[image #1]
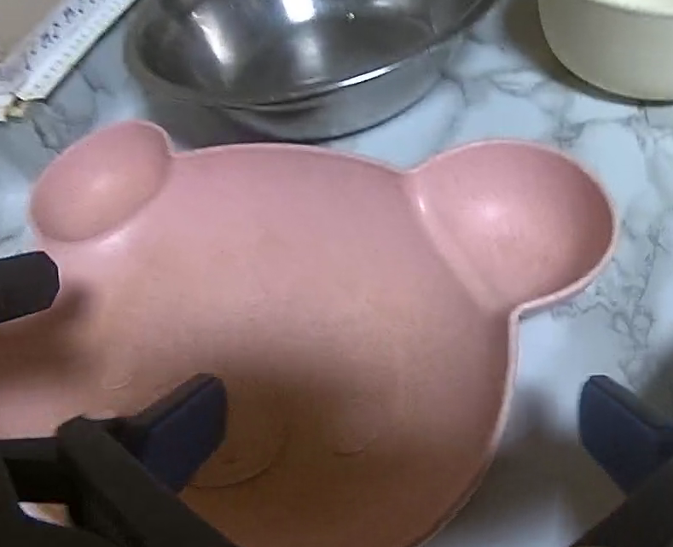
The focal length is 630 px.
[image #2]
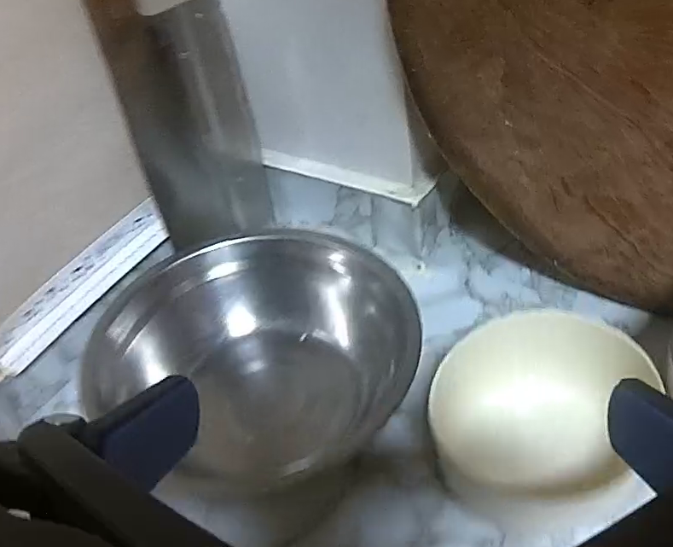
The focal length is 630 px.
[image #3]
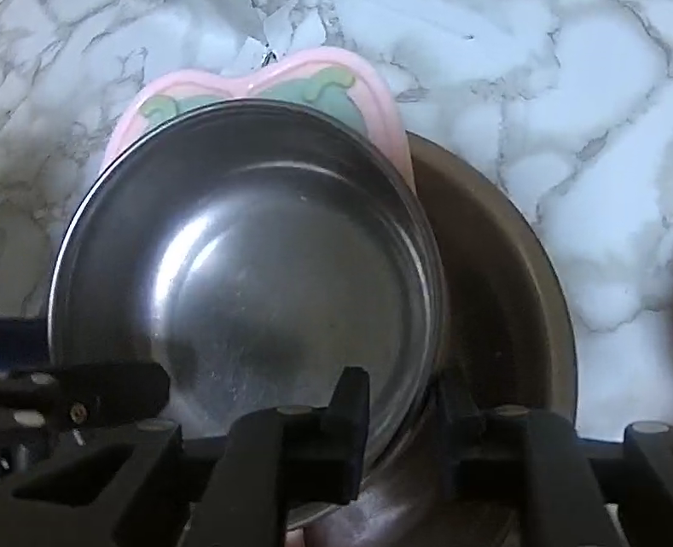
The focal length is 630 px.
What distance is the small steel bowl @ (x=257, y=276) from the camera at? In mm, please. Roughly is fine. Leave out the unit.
189
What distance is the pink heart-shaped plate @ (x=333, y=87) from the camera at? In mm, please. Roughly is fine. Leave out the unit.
176
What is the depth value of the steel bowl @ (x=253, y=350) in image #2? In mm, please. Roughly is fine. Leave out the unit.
409
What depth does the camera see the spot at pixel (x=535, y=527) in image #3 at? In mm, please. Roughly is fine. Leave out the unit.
65
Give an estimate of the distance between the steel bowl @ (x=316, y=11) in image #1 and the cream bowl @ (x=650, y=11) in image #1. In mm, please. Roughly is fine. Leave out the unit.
193
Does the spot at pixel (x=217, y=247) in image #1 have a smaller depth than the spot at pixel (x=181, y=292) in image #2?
Yes
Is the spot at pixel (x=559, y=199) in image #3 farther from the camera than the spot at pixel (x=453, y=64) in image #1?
No
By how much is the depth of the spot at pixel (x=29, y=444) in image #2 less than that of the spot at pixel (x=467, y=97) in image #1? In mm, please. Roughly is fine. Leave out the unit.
206
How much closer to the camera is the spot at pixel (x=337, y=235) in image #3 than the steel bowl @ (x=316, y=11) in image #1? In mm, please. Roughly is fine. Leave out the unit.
162
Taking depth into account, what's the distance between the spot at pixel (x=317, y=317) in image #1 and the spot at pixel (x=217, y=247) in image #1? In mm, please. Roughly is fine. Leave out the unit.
55
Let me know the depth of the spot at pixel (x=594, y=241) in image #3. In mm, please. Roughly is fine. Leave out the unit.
237
